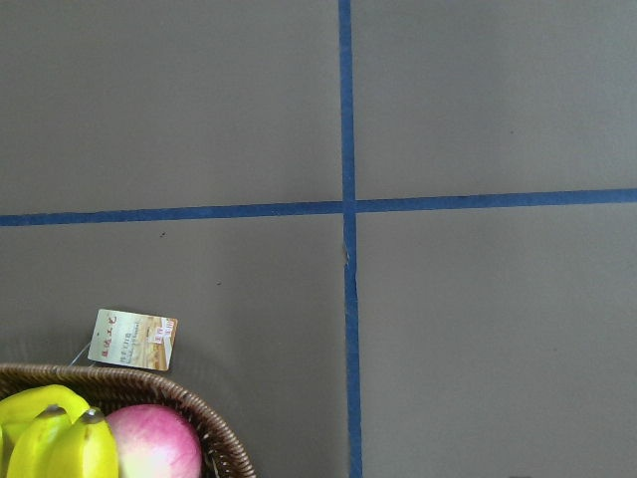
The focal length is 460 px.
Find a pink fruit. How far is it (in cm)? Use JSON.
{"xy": [154, 442], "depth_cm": 30.8}
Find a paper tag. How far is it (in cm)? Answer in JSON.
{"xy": [132, 340], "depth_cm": 37.7}
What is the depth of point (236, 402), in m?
0.372
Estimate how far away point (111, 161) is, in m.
0.402
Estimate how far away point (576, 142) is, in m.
0.348
